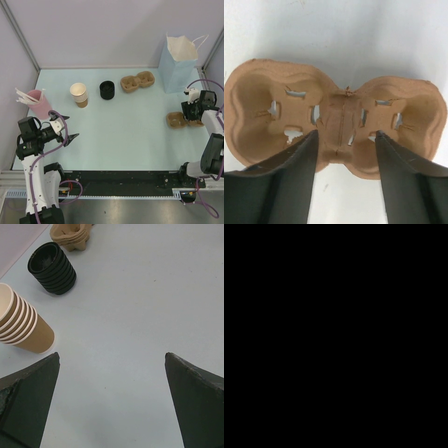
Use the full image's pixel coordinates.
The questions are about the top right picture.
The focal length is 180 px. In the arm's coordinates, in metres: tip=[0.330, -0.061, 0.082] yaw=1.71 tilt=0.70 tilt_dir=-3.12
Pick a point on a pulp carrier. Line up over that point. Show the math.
Pulp carrier: pixel (262, 112)
Spot straight below the gripper: (345, 129)
Error right in the picture ≈ -0.083 m
Error up in the picture ≈ 0.011 m
Picture right, in the arm's axes = (cos(yaw), sin(yaw)) = (cos(1.71), sin(1.71)) = (-0.139, 0.990)
Picture up, in the arm's axes = (-sin(yaw), cos(yaw)) = (-0.990, -0.139)
Move = error right · picture right + error up · picture up = -0.083 · (-0.139, 0.990) + 0.011 · (-0.990, -0.139) = (0.001, -0.084) m
New position = tip + move = (0.330, -0.061) + (0.001, -0.084) = (0.331, -0.145) m
Distance to move = √(0.001² + (-0.084)²) = 0.084 m
Already lined up (within 0.02 m)? 0.084 ≥ 0.02, so no
